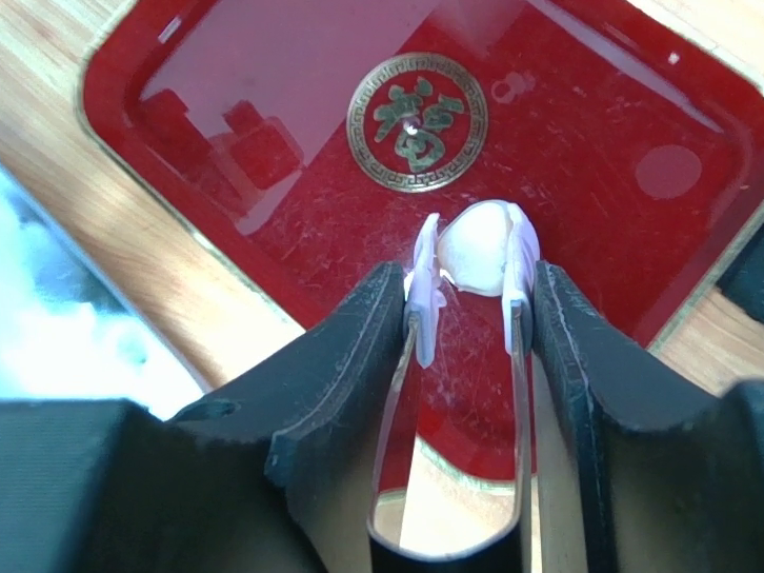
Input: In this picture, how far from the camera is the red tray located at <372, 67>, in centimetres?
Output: 26.9
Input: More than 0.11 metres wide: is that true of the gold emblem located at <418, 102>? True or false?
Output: False
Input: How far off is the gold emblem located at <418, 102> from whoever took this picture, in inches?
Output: 10.4
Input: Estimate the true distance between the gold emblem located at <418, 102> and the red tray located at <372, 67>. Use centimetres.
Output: 2.4
